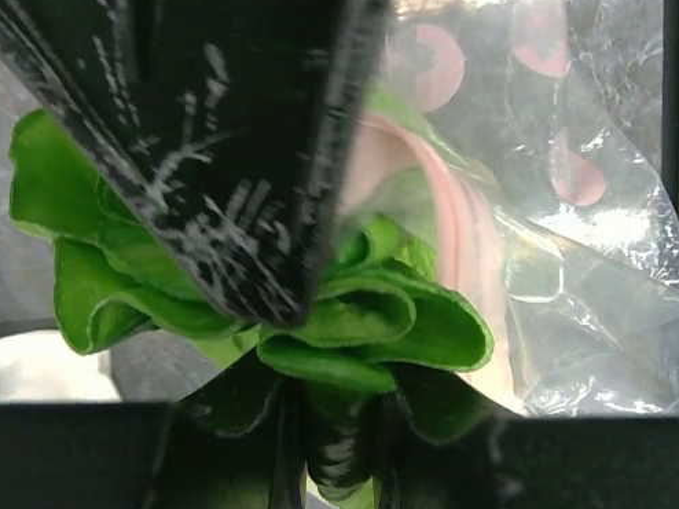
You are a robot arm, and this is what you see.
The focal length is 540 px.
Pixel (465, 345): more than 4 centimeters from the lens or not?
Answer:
yes
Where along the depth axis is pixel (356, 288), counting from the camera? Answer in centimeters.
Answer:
9 centimeters
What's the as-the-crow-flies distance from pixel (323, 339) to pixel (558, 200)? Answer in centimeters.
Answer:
20 centimeters
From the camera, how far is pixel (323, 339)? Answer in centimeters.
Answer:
9 centimeters
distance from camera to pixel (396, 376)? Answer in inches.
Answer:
4 inches
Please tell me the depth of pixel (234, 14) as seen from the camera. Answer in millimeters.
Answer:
50 millimeters
